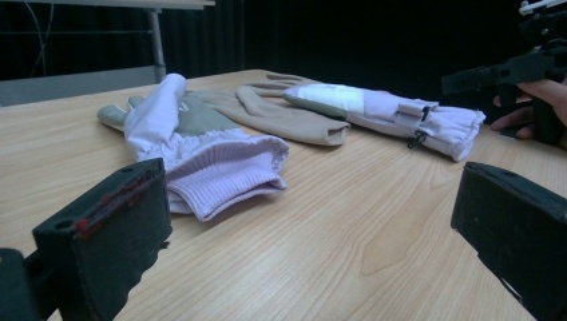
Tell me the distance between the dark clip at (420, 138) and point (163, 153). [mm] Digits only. 259
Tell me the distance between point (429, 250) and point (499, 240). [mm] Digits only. 127
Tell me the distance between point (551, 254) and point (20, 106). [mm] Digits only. 524
